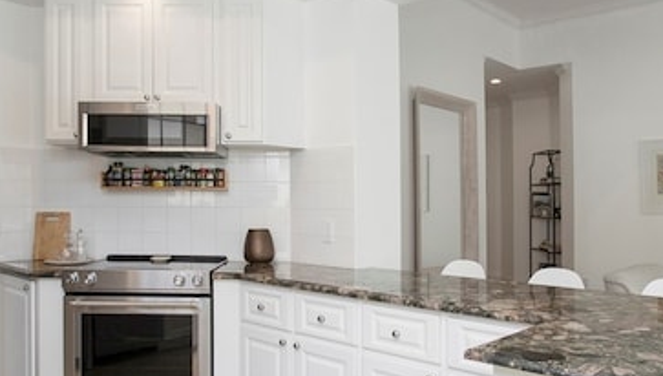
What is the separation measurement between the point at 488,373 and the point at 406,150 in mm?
2641

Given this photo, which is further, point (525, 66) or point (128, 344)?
point (525, 66)

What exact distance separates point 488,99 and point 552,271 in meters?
4.96

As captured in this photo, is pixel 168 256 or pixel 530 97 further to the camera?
pixel 530 97

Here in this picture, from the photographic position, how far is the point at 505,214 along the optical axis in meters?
7.02

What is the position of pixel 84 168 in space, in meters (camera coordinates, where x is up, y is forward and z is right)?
(0.12, 3.69, -1.52)

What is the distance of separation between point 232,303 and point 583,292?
1.61m

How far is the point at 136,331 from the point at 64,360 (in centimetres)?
40

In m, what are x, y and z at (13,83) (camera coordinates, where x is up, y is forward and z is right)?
(0.63, 3.62, -1.91)

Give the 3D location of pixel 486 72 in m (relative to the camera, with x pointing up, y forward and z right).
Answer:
(1.15, 5.95, 1.55)

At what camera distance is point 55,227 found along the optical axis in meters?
3.63

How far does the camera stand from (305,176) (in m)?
3.48

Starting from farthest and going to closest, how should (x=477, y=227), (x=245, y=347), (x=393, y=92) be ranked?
1. (x=477, y=227)
2. (x=393, y=92)
3. (x=245, y=347)

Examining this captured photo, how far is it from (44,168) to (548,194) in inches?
203

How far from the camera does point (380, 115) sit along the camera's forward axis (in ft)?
11.1

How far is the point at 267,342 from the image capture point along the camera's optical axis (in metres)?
2.79

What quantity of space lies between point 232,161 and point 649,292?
7.63ft

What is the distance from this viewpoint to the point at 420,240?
14.5 feet

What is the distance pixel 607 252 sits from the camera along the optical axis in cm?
560

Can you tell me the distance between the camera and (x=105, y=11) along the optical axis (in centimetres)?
334

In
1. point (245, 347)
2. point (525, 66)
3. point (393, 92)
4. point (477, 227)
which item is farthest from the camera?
point (525, 66)

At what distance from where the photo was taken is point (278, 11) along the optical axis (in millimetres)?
3362

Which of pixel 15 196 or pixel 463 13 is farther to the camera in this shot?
pixel 463 13
